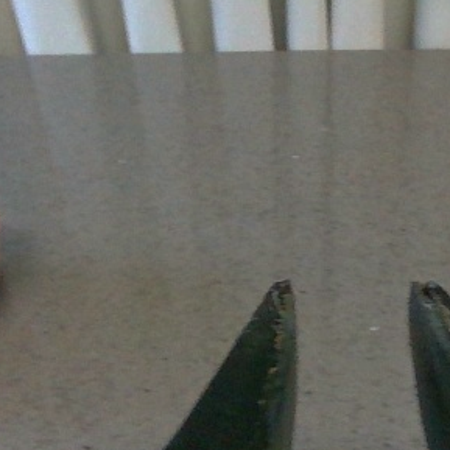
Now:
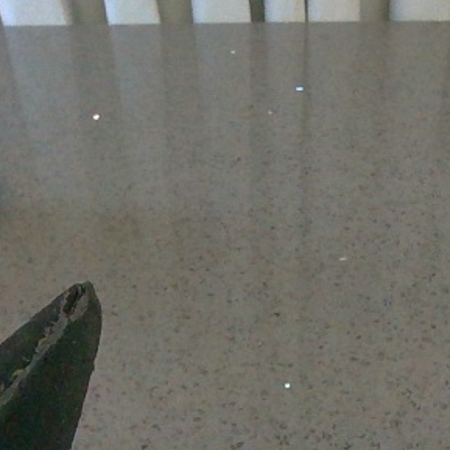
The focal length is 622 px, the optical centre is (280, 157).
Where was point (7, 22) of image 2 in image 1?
[30, 51]
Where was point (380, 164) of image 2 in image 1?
[409, 218]
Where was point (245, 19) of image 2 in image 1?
[268, 47]
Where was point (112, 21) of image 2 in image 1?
[135, 49]
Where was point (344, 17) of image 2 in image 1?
[368, 46]
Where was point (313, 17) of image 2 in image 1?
[337, 46]
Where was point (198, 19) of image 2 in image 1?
[221, 47]
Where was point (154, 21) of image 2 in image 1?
[177, 49]
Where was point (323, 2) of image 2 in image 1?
[346, 28]
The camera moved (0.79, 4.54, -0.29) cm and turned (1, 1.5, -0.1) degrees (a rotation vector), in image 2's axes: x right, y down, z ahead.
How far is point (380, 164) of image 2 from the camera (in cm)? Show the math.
In image 1: (409, 218)
Lens distortion: small
With the camera's turn undone = (409, 218) rotated by (-1, -1.5, 0.1) degrees = (392, 229)
Disparity in y = 229 - 164 = 65 px
Pixels from centre = 229 - 157 = 72 px
Depth = (focal length · move down - pixels from centre · move ahead) / disparity = (622 · 4.54 - 72 · (-0.29)) / 65 = (2823.88 - (-20.88)) / 65 = 2844.76 / 65 = 43.8 cm
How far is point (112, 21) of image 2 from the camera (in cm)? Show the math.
In image 1: (135, 49)
Lens distortion: small
With the camera's turn undone = (135, 49) rotated by (-1, -1.5, 0.1) degrees = (118, 59)
Disparity in y = 59 - 21 = 38 px
Pixels from centre = 59 - 157 = -98 px
Depth = (focal length · move down - pixels from centre · move ahead) / disparity = (622 · 4.54 - (-98) · (-0.29)) / 38 = (2823.88 - 28.42) / 38 = 2795.46 / 38 = 73.6 cm
